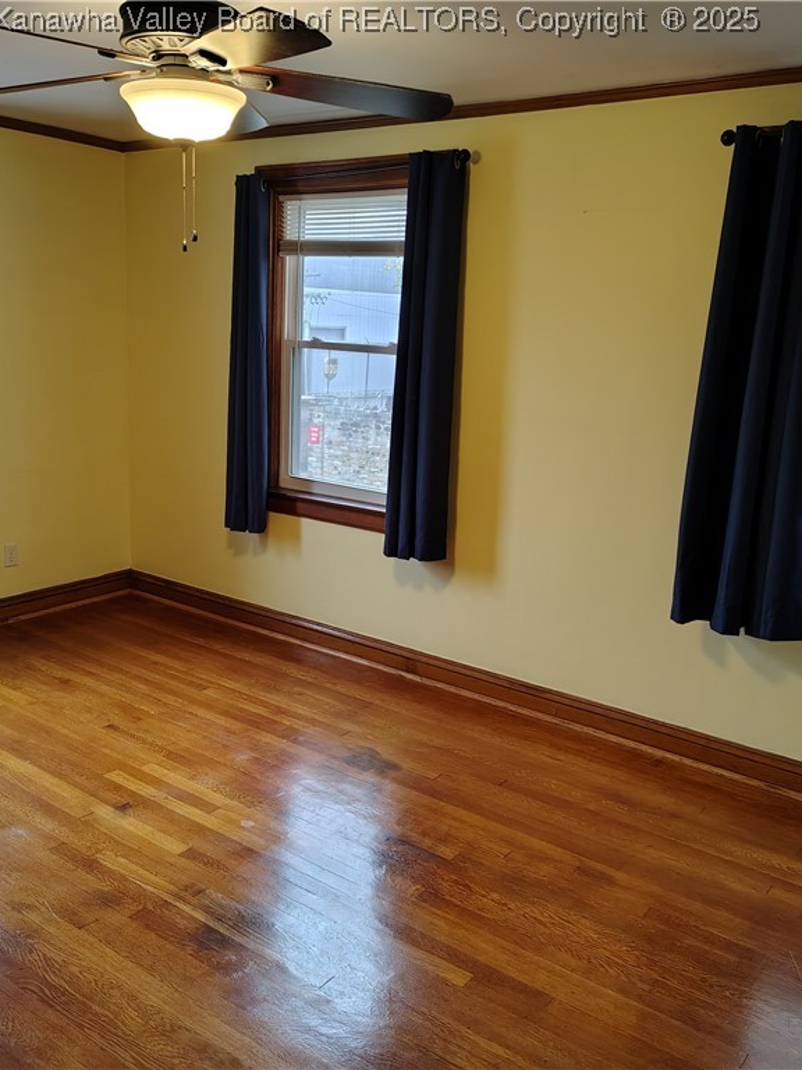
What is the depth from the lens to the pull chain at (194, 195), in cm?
233.2
